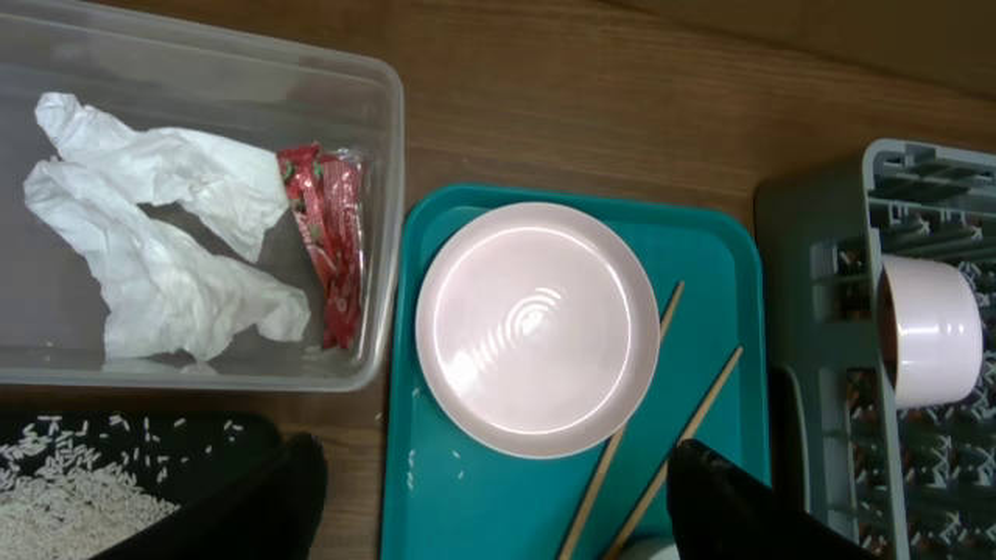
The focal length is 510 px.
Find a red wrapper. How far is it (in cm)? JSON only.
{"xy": [322, 176], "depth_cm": 33.5}
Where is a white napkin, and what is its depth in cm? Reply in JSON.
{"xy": [167, 165], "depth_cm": 31.3}
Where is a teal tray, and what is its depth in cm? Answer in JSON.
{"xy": [486, 514], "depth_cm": 35.9}
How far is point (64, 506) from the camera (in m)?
0.301
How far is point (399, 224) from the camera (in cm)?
27.4
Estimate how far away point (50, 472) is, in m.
0.302
